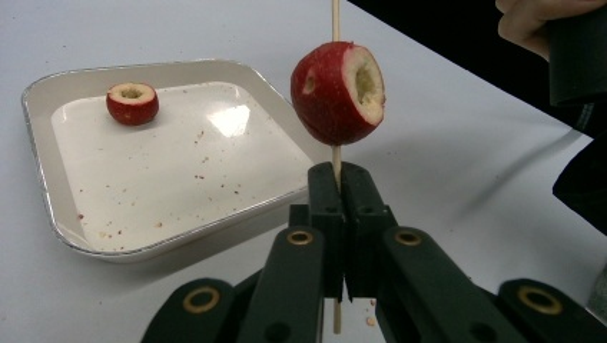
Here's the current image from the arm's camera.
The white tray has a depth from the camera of 0.203 m.
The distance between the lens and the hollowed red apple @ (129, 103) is 0.186 m.
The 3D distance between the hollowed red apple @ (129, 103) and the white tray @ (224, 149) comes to 0.062 m.
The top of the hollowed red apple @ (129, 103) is 0.022 m above the tabletop.
